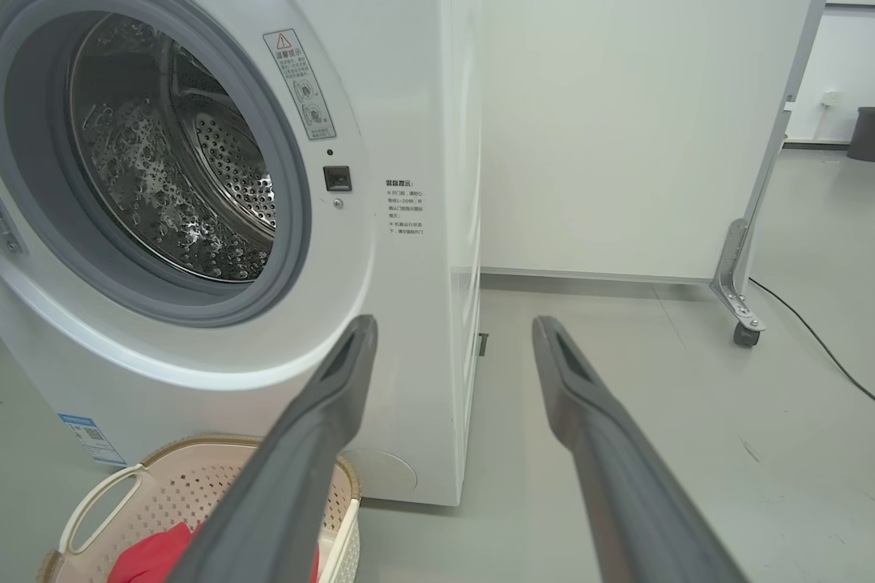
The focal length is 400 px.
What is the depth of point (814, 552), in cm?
45.3
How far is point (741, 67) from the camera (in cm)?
67.1
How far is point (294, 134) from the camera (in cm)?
30.2
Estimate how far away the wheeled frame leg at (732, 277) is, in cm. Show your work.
Physical size ≈ 23.8 cm
Opposite edges: (726, 235), (744, 346)
Size in the image = sqrt((744 - 726)^2 + (346 - 235)^2) = 112 px
Depth = focal length * physical size / size in the image = 400 * 23.8 / 112 = 85.0 cm
